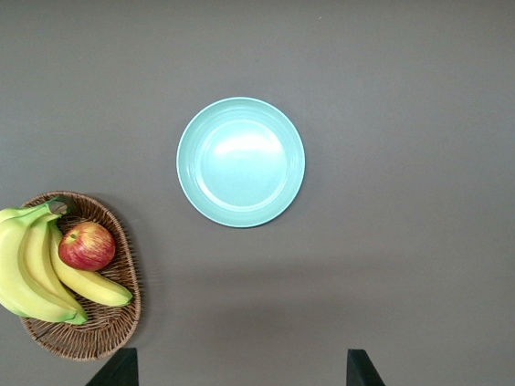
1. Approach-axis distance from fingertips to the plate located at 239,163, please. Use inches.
16.2 inches or so.
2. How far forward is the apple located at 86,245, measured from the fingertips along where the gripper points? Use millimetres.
348 millimetres or so.
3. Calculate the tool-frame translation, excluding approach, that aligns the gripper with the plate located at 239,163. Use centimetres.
The gripper should go 3.2 centimetres to the left and 12.1 centimetres up.
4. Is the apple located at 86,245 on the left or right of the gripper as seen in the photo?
For the apple located at 86,245, it's left.
